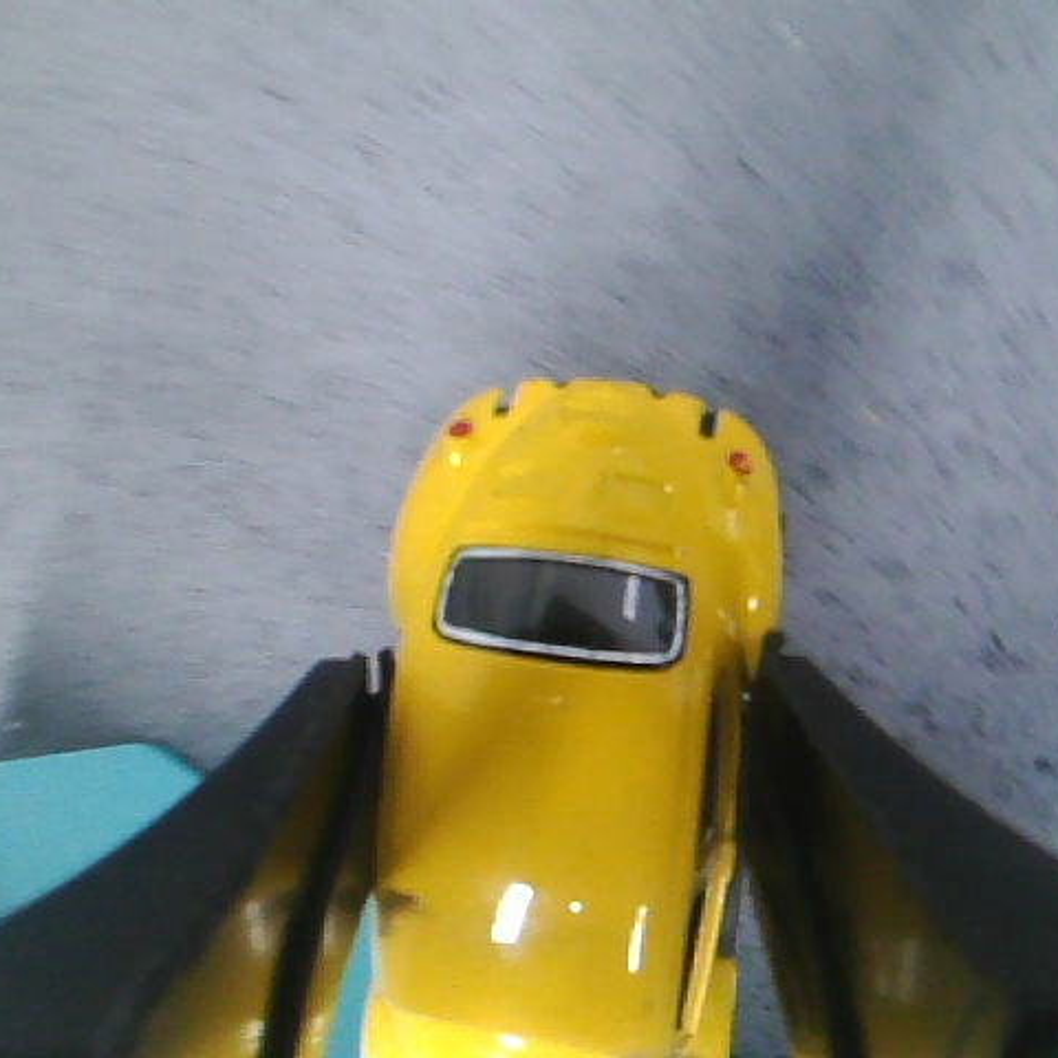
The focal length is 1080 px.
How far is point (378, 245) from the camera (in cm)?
29.0
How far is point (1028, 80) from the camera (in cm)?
22.9
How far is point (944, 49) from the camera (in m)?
0.23
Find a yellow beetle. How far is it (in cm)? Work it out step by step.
Position in the image: (589, 541)
Edges: (392, 713), (737, 731)
Span in pixels = √((737 − 392)² + (731 − 713)²) = 345 px
Actual span ≈ 3.7 cm
Distance from the camera = focal length × actual span ÷ span in pixels = 1080 × 3.7 ÷ 345 = 11.6 cm
